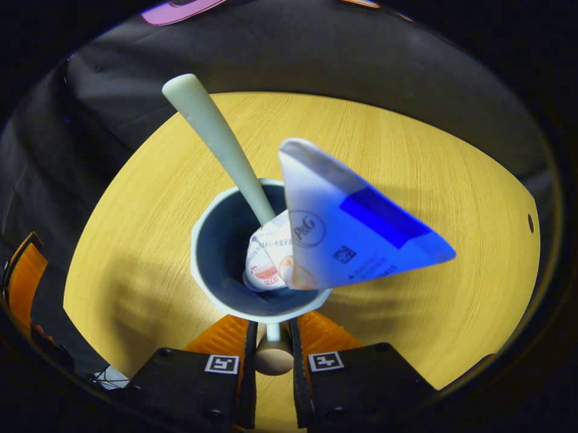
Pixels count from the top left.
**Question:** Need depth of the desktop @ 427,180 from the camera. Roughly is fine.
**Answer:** 10 inches.

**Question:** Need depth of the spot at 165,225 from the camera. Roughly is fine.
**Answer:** 10 inches.

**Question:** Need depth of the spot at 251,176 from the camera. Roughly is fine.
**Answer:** 3 inches.

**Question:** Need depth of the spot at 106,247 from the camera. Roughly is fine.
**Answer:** 9 inches.

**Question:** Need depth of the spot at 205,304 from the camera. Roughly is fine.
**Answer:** 8 inches.

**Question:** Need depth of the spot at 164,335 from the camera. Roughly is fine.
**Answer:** 7 inches.

